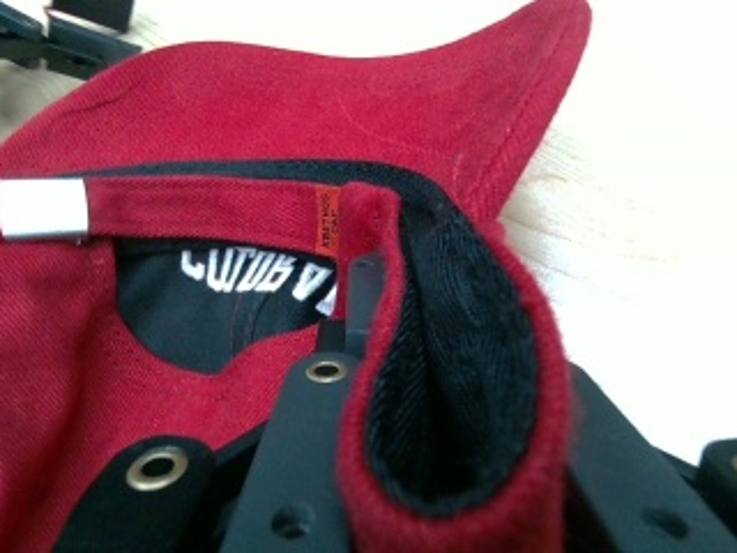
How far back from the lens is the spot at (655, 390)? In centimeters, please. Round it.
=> Approximately 13 centimeters
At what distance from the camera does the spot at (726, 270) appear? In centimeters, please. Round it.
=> Approximately 15 centimeters
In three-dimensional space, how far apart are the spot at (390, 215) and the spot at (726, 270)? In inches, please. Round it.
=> Approximately 4 inches
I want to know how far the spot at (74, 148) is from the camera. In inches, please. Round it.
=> Approximately 7 inches
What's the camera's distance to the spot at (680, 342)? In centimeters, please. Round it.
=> Approximately 14 centimeters
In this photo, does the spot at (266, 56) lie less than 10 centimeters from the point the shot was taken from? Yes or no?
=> No
